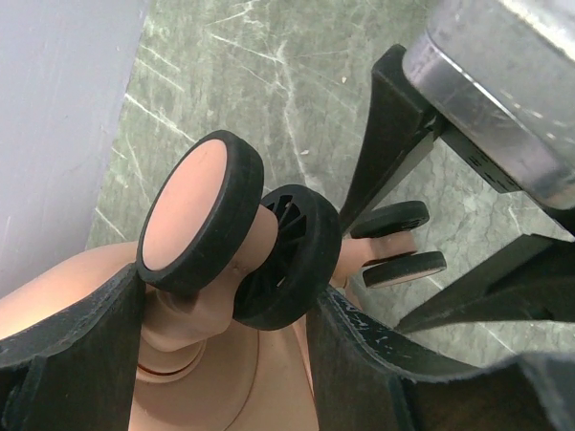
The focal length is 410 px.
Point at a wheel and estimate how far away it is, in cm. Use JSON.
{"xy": [279, 289], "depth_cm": 13.1}
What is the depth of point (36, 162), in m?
0.457
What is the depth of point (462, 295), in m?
0.175
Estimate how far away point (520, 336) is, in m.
0.325
